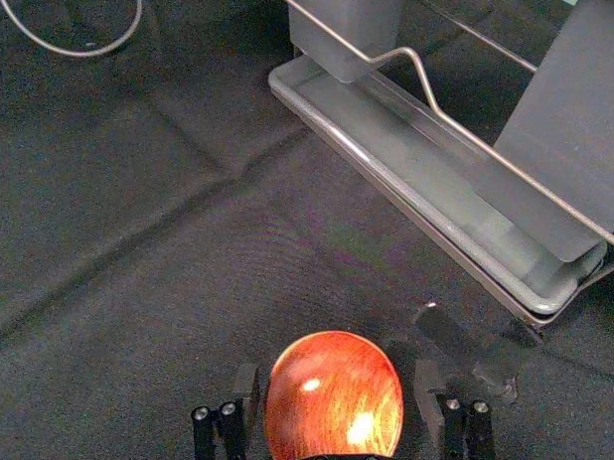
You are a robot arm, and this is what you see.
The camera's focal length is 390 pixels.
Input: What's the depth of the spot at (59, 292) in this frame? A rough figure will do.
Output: 23 cm.
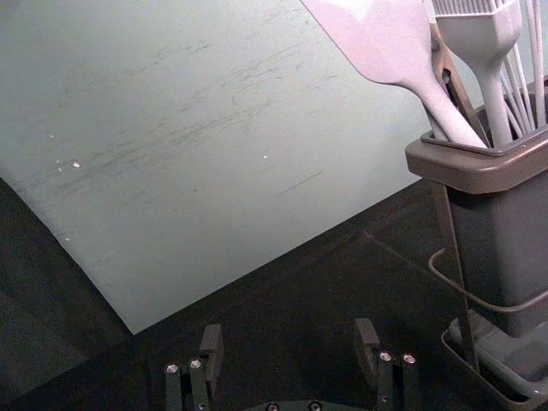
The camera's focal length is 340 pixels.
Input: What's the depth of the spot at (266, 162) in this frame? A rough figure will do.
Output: 72 cm.
